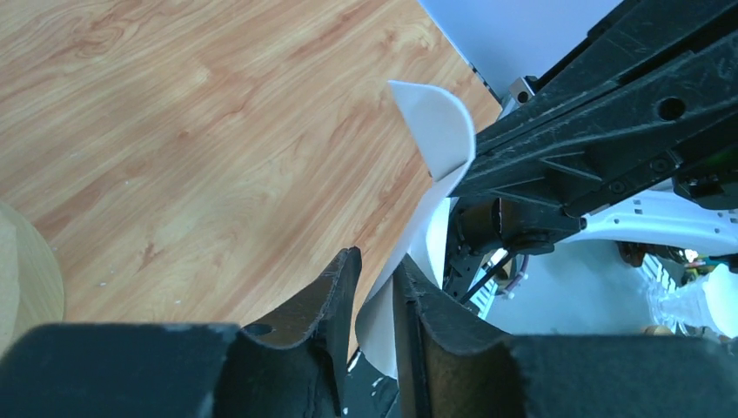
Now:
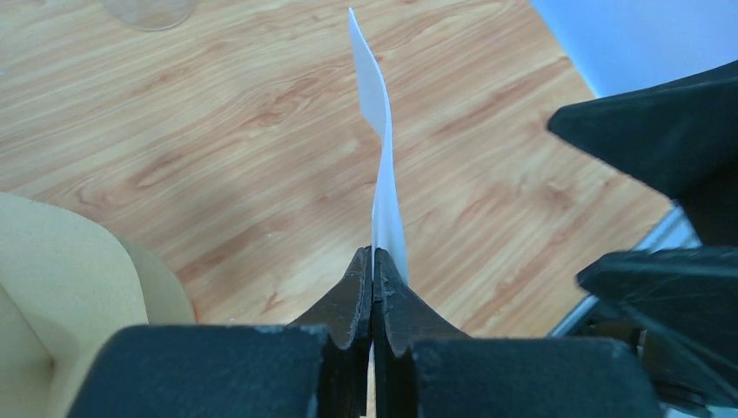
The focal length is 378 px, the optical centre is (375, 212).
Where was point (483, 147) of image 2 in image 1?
[340, 68]
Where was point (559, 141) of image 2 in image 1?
[407, 58]
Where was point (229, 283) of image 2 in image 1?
[88, 245]
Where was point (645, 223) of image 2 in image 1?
[485, 124]
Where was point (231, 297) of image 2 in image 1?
[96, 259]
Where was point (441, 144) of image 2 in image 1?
[299, 67]
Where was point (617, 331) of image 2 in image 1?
[481, 209]
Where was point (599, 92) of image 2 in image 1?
[431, 14]
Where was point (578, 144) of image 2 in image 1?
moved
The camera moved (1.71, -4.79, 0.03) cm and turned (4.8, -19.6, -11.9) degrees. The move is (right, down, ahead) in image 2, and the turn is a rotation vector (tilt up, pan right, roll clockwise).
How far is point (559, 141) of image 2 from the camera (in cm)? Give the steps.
Same point in image 1: (407, 58)
Lens distortion: small
With the camera's turn undone = (407, 58) rotated by (-4.8, 19.6, 11.9) degrees = (574, 104)
Disparity in y = 104 - 141 = -37 px
Pixels from centre = 104 - 212 = -108 px
Depth = (focal length · move down - pixels from centre · move ahead) / disparity = (378 · (-4.79) - (-108) · 0.03) / (-37) = (-1810.62 - (-3.24)) / (-37) = -1807.38 / (-37) = 48.8 cm
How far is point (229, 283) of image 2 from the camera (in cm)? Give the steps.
Same point in image 1: (88, 245)
Lens distortion: small
With the camera's turn undone = (88, 245) rotated by (-4.8, 19.6, 11.9) degrees = (250, 231)
Disparity in y = 231 - 283 = -52 px
Pixels from centre = 231 - 212 = 19 px
Depth = (focal length · move down - pixels from centre · move ahead) / disparity = (378 · (-4.79) - 19 · 0.03) / (-52) = (-1810.62 - 0.57) / (-52) = -1811.19 / (-52) = 34.8 cm
